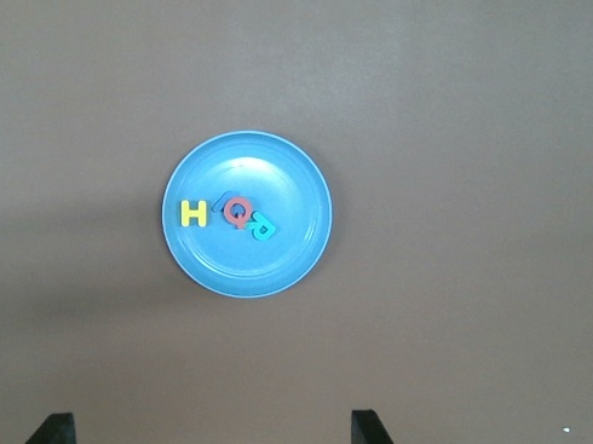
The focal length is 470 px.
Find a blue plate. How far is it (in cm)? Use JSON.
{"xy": [247, 203], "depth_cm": 55.3}
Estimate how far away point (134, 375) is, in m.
0.616
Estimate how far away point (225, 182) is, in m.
0.555
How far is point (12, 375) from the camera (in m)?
0.612
